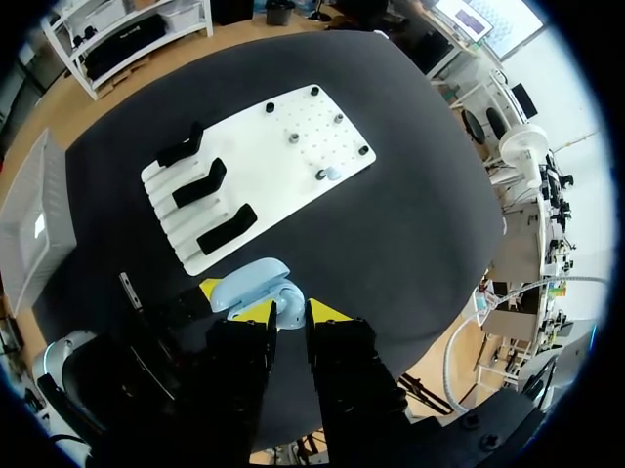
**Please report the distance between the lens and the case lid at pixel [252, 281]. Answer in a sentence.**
The distance between the lens and the case lid at pixel [252, 281] is 4.2 inches.

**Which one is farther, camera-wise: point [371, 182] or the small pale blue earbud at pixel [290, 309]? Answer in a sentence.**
Between point [371, 182] and the small pale blue earbud at pixel [290, 309], the more distant from the lens is point [371, 182].

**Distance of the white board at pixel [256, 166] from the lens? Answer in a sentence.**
The white board at pixel [256, 166] is at a depth of 9.5 inches.

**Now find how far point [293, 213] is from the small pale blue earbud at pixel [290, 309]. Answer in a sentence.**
Measured in 3D, the distance from the small pale blue earbud at pixel [290, 309] to point [293, 213] is 6.1 inches.

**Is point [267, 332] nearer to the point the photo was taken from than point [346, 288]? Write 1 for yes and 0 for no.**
1

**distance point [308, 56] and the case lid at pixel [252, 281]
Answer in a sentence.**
In the real scene, point [308, 56] and the case lid at pixel [252, 281] are separated by 15.8 inches, point to point.

